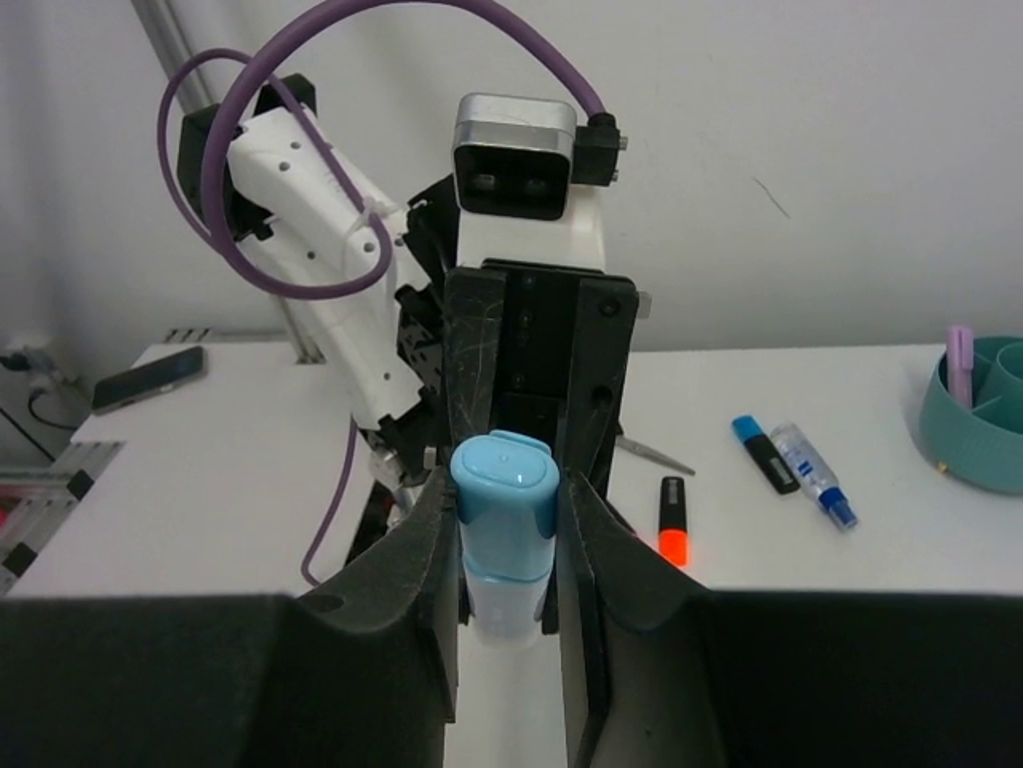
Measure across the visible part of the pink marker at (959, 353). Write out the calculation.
Real size ~ 7.6 cm
Endpoints: (959, 325), (959, 402)
Size in pixels = 402 - 325 = 77 px
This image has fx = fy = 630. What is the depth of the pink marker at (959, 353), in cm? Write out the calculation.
Depth = focal length * real size / size in pixels = 630 * 7.6 / 77 = 62.2 cm
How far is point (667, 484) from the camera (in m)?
0.66
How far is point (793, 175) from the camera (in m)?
0.75
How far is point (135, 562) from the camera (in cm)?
69.0
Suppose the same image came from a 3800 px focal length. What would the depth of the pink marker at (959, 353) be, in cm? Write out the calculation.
Depth = focal length * real size / size in pixels = 3800 * 7.6 / 77 = 375.1 cm
